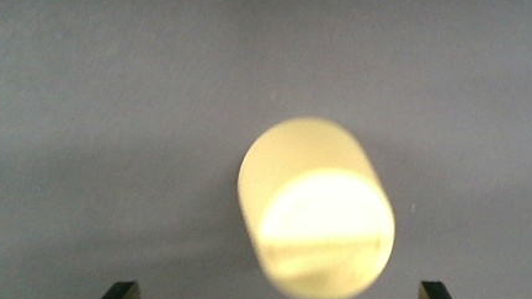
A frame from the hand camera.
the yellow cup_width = 6.0 centimeters
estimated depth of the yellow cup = 19.5 centimeters
